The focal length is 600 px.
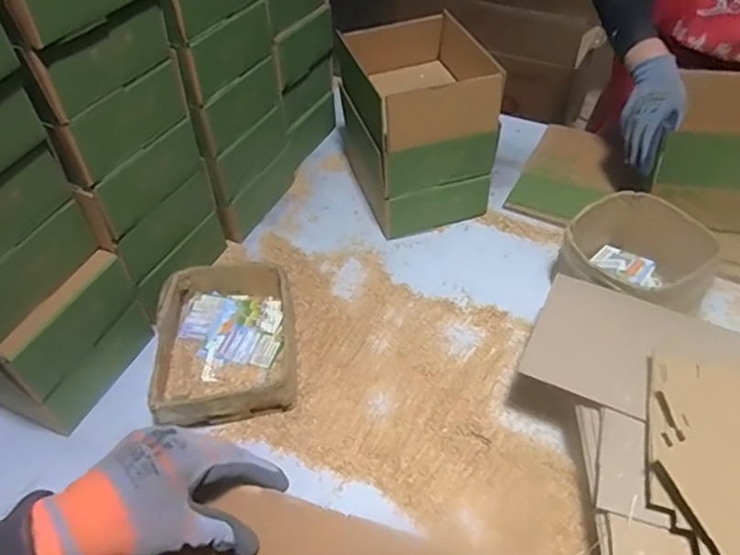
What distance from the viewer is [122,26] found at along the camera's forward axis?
0.712 meters

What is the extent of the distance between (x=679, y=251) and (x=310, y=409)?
0.604 metres

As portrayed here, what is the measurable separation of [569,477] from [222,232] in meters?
0.660

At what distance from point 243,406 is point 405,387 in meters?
0.221

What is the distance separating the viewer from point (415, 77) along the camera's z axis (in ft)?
3.578

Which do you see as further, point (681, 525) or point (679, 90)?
point (679, 90)

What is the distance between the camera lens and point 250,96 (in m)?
0.962

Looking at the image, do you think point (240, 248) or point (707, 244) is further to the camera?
point (240, 248)

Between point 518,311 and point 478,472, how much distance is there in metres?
0.278

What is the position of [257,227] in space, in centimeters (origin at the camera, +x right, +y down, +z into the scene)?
(-20.4, -9.1, 108.4)

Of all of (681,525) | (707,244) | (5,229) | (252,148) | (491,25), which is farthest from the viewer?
(491,25)

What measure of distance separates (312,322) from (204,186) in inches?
10.97

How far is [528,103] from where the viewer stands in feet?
5.985

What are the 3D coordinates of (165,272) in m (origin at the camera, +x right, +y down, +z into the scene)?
(-0.316, -0.008, 0.918)

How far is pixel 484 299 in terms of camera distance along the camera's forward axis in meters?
0.937

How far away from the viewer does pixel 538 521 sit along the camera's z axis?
679mm

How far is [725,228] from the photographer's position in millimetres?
921

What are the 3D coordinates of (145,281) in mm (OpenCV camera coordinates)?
(-333, 6, 882)

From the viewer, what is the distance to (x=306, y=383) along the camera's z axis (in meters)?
0.845

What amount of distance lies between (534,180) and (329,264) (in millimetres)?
420

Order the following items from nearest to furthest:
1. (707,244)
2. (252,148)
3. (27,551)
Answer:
(27,551)
(707,244)
(252,148)

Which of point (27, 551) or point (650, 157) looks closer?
point (27, 551)

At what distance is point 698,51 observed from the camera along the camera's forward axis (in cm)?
100.6
